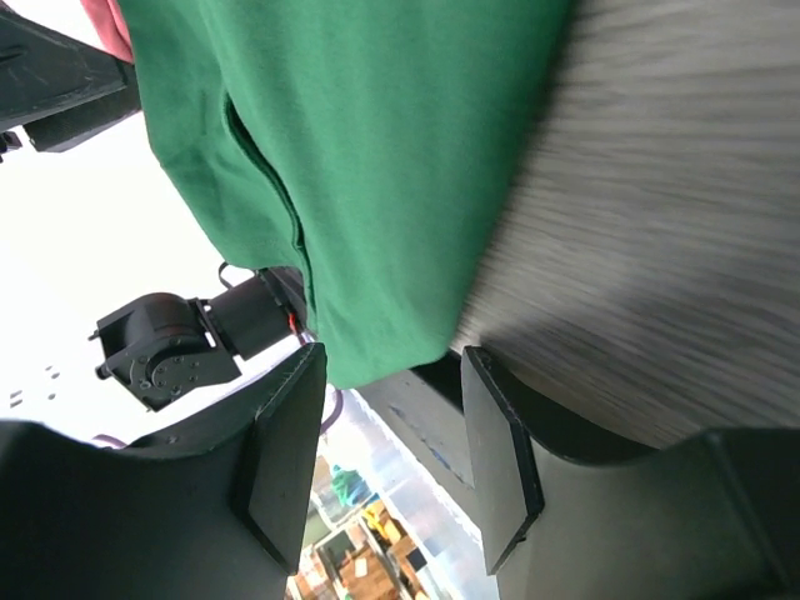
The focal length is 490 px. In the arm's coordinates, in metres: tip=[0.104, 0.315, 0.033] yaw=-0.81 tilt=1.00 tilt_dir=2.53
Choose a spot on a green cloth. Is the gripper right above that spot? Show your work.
Green cloth: at (338, 138)
Going straight down, the gripper lands at: (431, 335)
Offset right in the picture ≈ -0.040 m
Offset up in the picture ≈ 0.051 m
Picture right, in the arm's axes = (cos(yaw), sin(yaw)) = (cos(-0.81), sin(-0.81)) = (0.689, -0.724)
Picture up, in the arm's axes = (-sin(yaw), cos(yaw)) = (0.724, 0.689)
Move = offset right × picture right + offset up × picture up = -0.040 × (0.689, -0.724) + 0.051 × (0.724, 0.689) = (0.009, 0.064) m
Goal = tip + move = (0.104, 0.315) + (0.009, 0.064) = (0.113, 0.379) m
Length of the move = √(0.009² + 0.064²) = 0.065 m
Lined up (within 0.02 m)? 0.065 ≥ 0.02, so no
